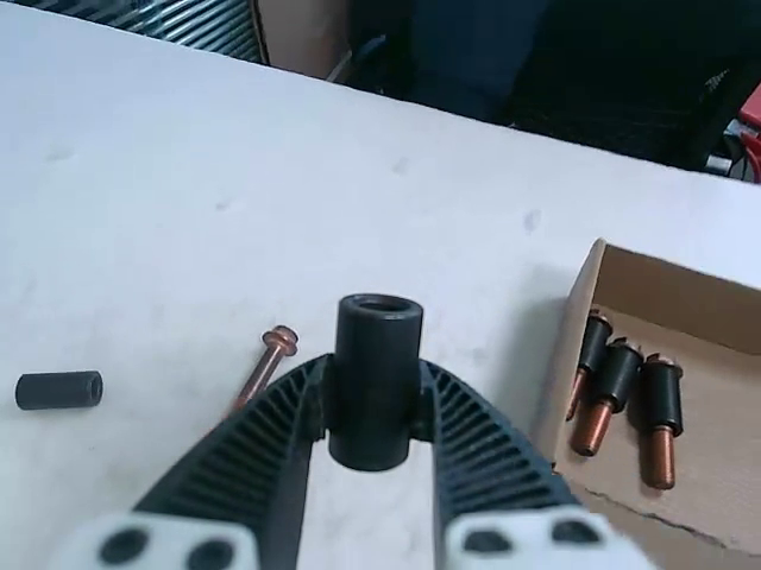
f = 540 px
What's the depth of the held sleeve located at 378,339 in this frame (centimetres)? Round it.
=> ~12cm.
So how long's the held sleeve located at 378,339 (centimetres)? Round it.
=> ~4cm.
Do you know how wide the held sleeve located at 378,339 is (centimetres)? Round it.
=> ~2cm.
